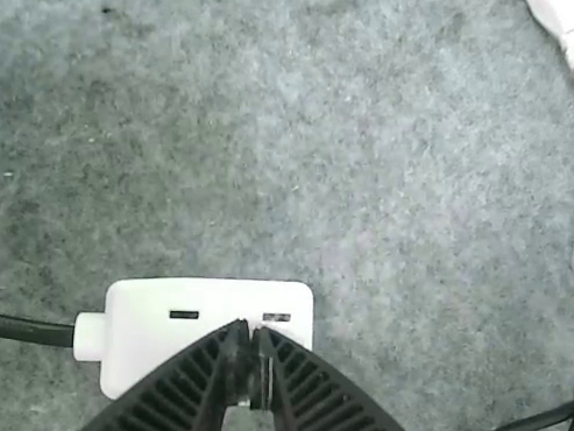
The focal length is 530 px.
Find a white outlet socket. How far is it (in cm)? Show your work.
Pixel: (155, 331)
Edges: (73, 350), (311, 291)
Size in pixels = sqrt((311 - 73)^2 + (350 - 291)^2) = 245 px
Actual size ≈ 6.2 cm
Distance from the camera = focal length * actual size / size in pixels = 530 * 6.2 / 245 = 13.4 cm
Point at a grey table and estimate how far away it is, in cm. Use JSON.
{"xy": [80, 115], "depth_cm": 14.4}
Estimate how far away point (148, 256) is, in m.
0.143
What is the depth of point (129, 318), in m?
0.130
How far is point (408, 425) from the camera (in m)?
0.149
